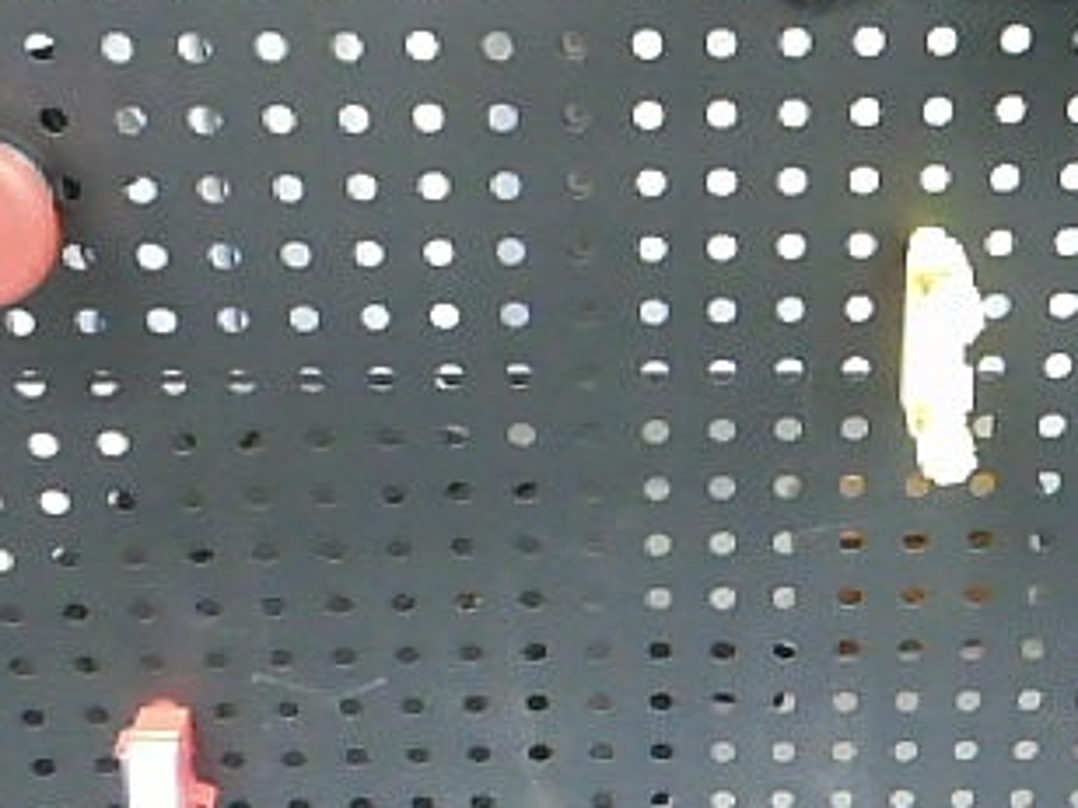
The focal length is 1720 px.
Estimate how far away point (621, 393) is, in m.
0.404
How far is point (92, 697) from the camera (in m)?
0.436
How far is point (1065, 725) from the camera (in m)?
0.446
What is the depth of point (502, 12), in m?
0.362
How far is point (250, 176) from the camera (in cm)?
37.4
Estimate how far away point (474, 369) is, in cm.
39.9
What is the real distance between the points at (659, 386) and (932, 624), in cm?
9.4
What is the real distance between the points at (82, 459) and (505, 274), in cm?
11.2
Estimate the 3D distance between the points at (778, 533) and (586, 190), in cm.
9.9
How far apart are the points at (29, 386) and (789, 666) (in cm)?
19.4
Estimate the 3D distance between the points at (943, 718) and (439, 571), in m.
0.134
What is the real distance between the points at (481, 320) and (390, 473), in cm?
4.6
